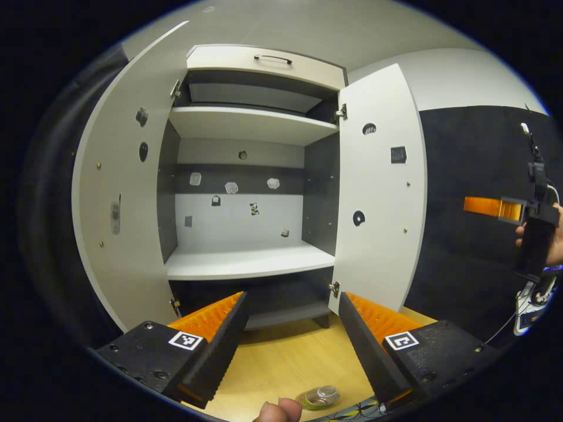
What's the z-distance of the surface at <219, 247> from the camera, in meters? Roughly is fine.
I'd estimate 0.62 m.
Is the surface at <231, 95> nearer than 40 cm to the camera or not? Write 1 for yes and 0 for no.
0
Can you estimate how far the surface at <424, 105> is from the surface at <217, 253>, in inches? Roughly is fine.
My estimate is 73 in.
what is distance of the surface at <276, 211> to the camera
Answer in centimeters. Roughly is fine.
It's 71 cm away.
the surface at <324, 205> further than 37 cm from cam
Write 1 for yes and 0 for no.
1
